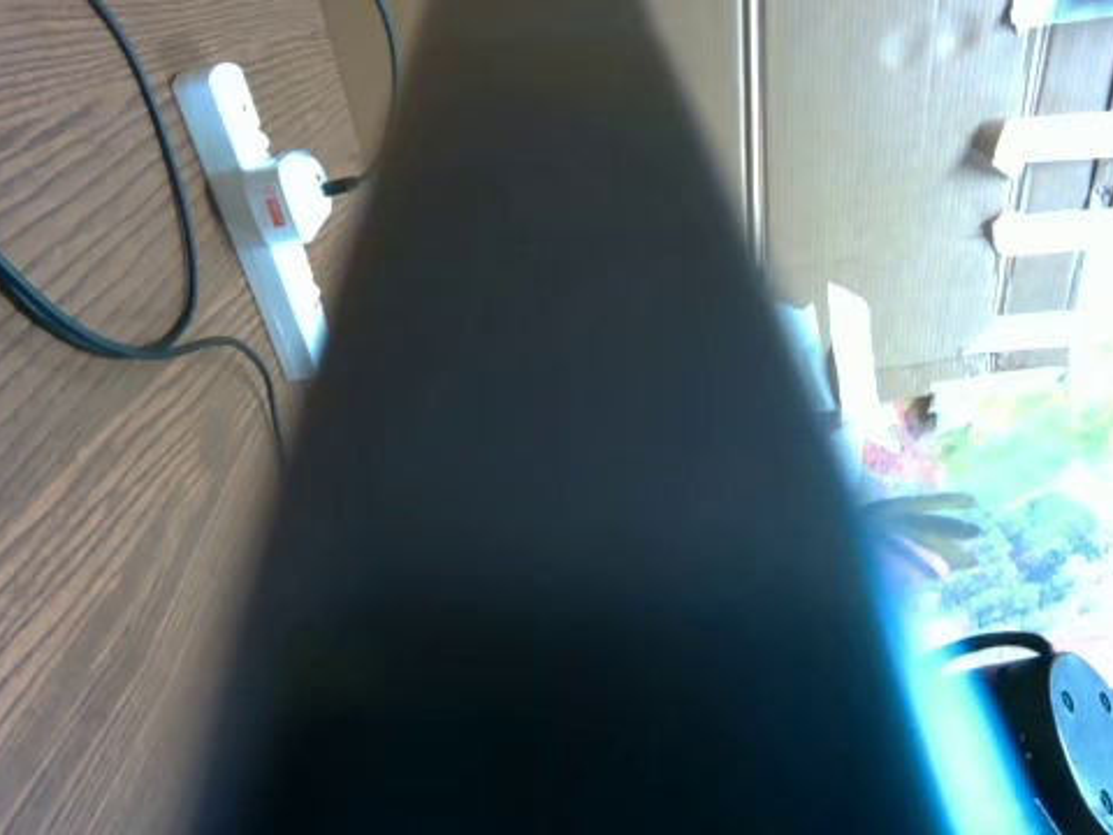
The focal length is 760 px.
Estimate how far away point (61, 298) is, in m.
0.310
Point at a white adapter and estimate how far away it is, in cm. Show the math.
Location: (272, 205)
Opposite edges: (230, 232), (324, 194)
Apparent size = √((324 - 230)² + (232 - 194)²) = 101 px
Real size ≈ 6.3 cm
Depth = focal length × real size / apparent size = 760 × 6.3 / 101 = 47.4 cm
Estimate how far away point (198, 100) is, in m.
0.431
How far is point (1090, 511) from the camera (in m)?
1.163
